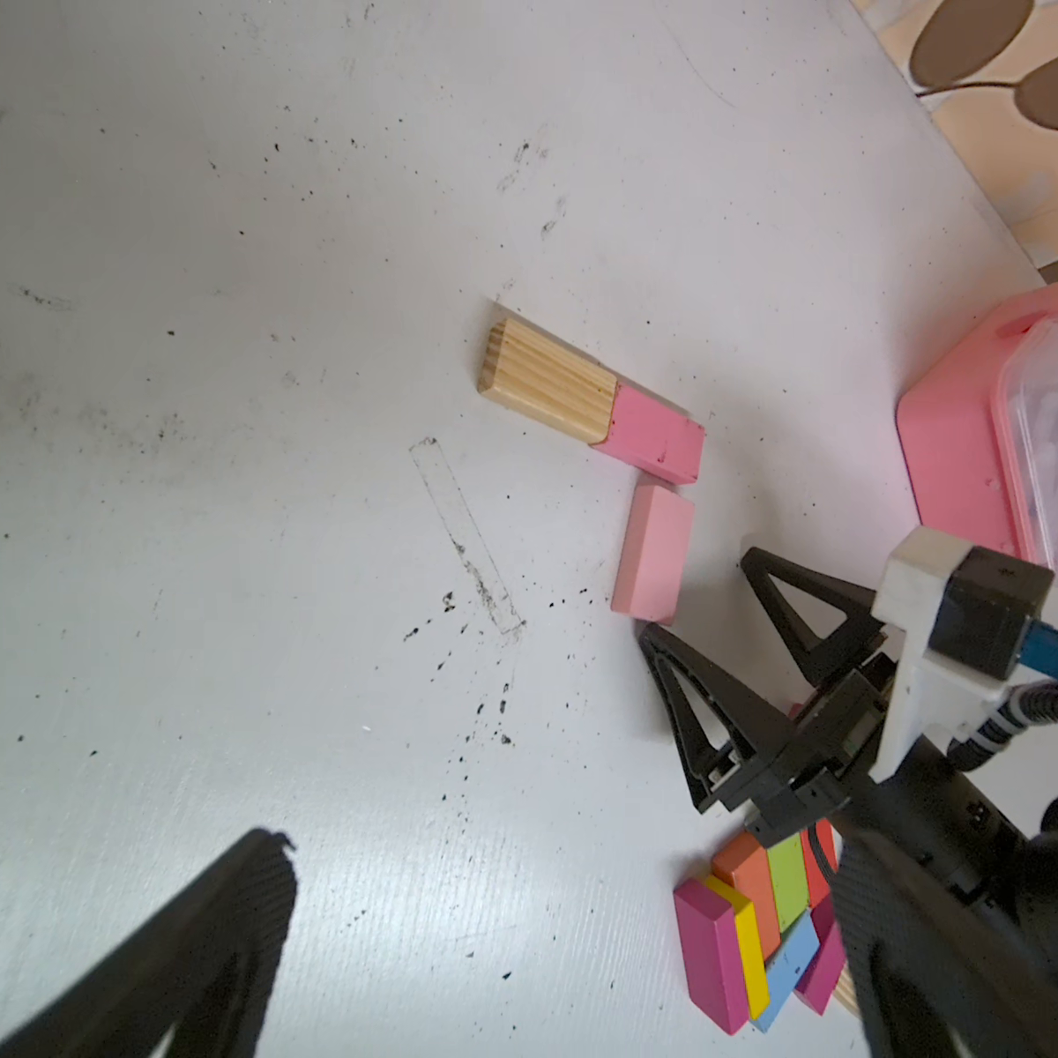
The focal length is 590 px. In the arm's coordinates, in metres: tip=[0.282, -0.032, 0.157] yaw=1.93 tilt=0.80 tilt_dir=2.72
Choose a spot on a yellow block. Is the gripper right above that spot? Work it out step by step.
Yellow block: at (738, 901)
Spot straight below the gripper: (331, 702)
Gap right in the picture ≈ 0.196 m
Gap up in the picture ≈ -0.114 m
Picture right, in the arm's axes = (cos(yaw), sin(yaw)) = (cos(1.93), sin(1.93)) = (-0.352, 0.936)
Picture up, in the arm's axes = (-sin(yaw), cos(yaw)) = (-0.936, -0.352)
Move = gap right · picture right + gap up · picture up = 0.196 · (-0.352, 0.936) + (-0.114) · (-0.936, -0.352) = (0.038, 0.224) m
Goal = tip + move = (0.282, -0.032) + (0.038, 0.224) = (0.320, 0.192) m
Length of the move = √(0.038² + 0.224²) = 0.227 m
Lined up (within 0.02 m)? 0.227 ≥ 0.02, so no
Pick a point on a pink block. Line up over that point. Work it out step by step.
Pink block: at (655, 438)
Spot straight below the gripper: (331, 702)
Gap right in the picture ≈ 0.142 m
Gap up in the picture ≈ 0.104 m
Picture right, in the arm's axes = (cos(yaw), sin(yaw)) = (cos(1.93), sin(1.93)) = (-0.352, 0.936)
Picture up, in the arm's axes = (-sin(yaw), cos(yaw)) = (-0.936, -0.352)
Move = gap right · picture right + gap up · picture up = 0.142 · (-0.352, 0.936) + 0.104 · (-0.936, -0.352) = (-0.147, 0.096) m
Goal = tip + move = (0.282, -0.032) + (-0.147, 0.096) = (0.135, 0.064) m
Length of the move = √((-0.147)² + 0.096²) = 0.176 m
Lined up before moving (within 0.02 m)? 0.176 ≥ 0.02, so no
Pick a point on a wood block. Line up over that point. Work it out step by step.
Wood block: at (544, 380)
Spot straight below the gripper: (331, 702)
Gap right in the picture ≈ 0.078 m
Gap up in the picture ≈ 0.119 m
Picture right, in the arm's axes = (cos(yaw), sin(yaw)) = (cos(1.93), sin(1.93)) = (-0.352, 0.936)
Picture up, in the arm's axes = (-sin(yaw), cos(yaw)) = (-0.936, -0.352)
Move = gap right · picture right + gap up · picture up = 0.078 · (-0.352, 0.936) + 0.119 · (-0.936, -0.352) = (-0.139, 0.031) m
Goal = tip + move = (0.282, -0.032) + (-0.139, 0.031) = (0.143, -0.001) m
Length of the move = √((-0.139)² + 0.031²) = 0.142 m
Lined up before moving (within 0.02 m)? 0.142 ≥ 0.02, so no
